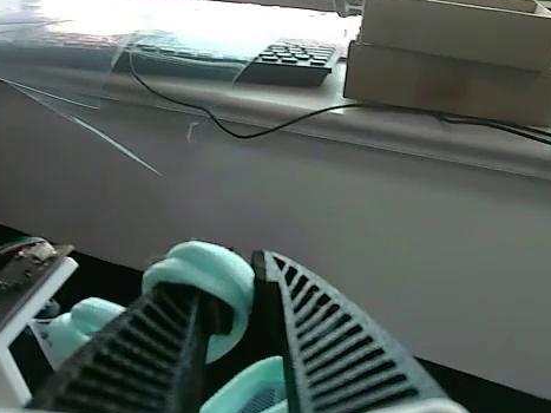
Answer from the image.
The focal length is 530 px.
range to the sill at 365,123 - 43.9 cm
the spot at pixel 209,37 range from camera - 54.6 cm
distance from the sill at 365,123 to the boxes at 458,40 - 9.9 cm
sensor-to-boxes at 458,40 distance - 42.3 cm
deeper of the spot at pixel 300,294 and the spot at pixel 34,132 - The spot at pixel 34,132
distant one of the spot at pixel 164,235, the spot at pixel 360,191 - The spot at pixel 164,235
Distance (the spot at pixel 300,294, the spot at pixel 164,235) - 49.6 cm
